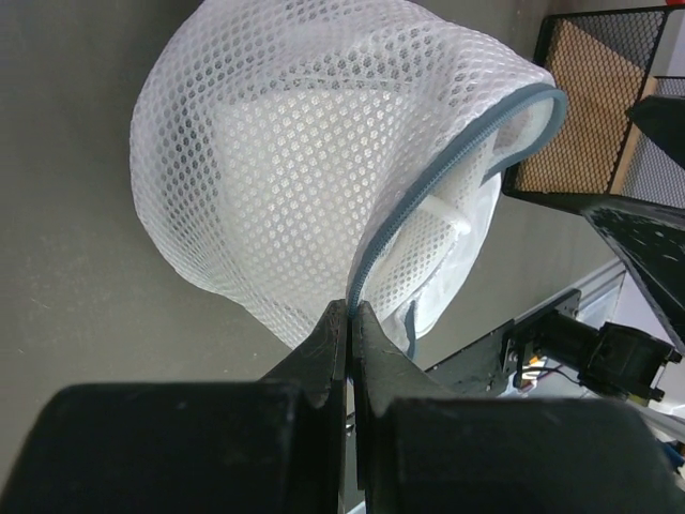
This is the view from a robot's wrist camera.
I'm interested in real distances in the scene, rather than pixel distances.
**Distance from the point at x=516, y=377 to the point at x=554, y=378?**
121 millimeters

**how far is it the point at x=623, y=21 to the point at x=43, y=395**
467 millimeters

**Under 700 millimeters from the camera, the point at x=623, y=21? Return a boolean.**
true

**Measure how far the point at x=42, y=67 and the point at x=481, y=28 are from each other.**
291 millimeters

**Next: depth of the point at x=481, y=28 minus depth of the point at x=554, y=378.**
-329 millimeters

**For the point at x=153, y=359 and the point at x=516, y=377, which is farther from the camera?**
the point at x=516, y=377

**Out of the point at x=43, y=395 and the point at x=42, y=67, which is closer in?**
the point at x=42, y=67

